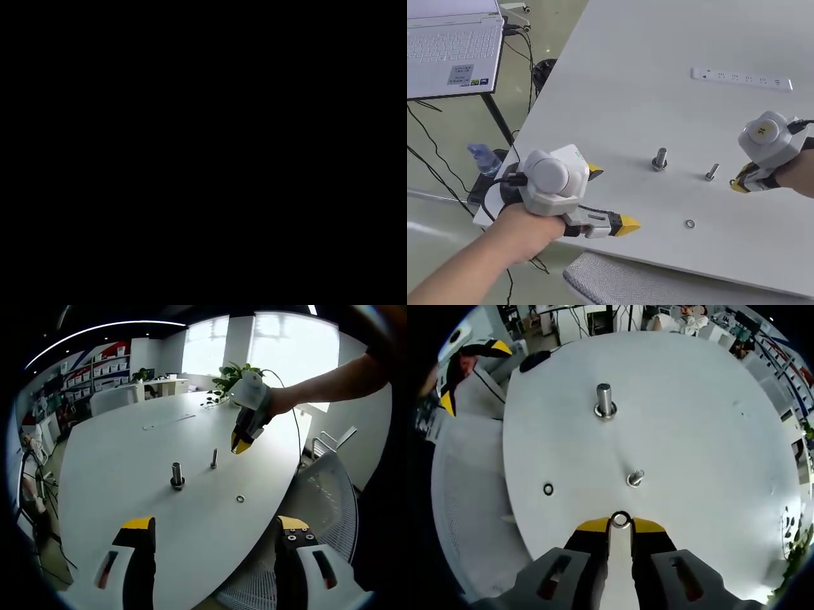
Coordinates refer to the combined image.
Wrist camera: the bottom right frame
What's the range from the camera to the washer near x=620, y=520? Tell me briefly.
Roughly 0.124 m from the viewpoint.

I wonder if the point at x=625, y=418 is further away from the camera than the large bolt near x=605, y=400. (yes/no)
yes

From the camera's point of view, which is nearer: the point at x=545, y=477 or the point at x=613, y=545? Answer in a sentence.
Pretty sure it's the point at x=613, y=545.

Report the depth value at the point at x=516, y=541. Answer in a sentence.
It's about 0.159 m away.

